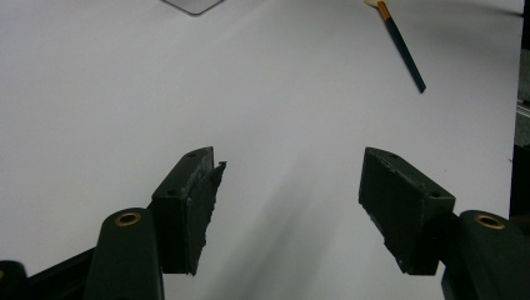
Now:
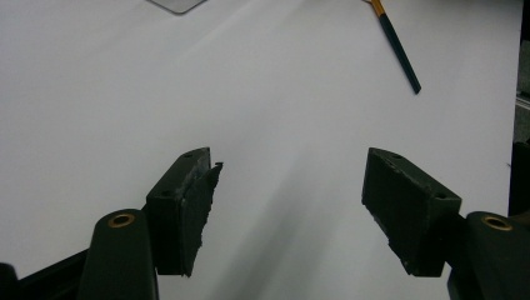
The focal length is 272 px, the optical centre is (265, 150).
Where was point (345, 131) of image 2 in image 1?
[353, 128]
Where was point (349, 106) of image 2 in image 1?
[357, 104]
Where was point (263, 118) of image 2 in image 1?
[275, 113]
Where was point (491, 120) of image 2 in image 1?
[493, 120]
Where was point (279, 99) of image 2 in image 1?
[290, 96]
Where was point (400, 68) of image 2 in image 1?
[406, 69]
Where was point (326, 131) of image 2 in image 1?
[335, 127]
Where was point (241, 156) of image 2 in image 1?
[255, 149]
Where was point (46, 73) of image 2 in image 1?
[69, 68]
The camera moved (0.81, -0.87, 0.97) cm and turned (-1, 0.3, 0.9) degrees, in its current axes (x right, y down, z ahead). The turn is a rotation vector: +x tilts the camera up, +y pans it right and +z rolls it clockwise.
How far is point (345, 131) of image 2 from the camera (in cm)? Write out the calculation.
Match in image 1: (353, 128)
Lens distortion: small
With the camera's turn undone = (353, 128) rotated by (1, -0.3, -0.9) degrees = (351, 122)
Disparity in y = 122 - 131 = -9 px, too small to triangulate
Depth by eye ≈ 20.9 cm
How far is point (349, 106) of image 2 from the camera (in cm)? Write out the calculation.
Match in image 1: (357, 104)
Lens distortion: small
With the camera's turn undone = (357, 104) rotated by (1, -0.3, -0.9) degrees = (355, 98)
Disparity in y = 98 - 106 = -8 px, too small to triangulate
Depth by eye ≈ 22.3 cm
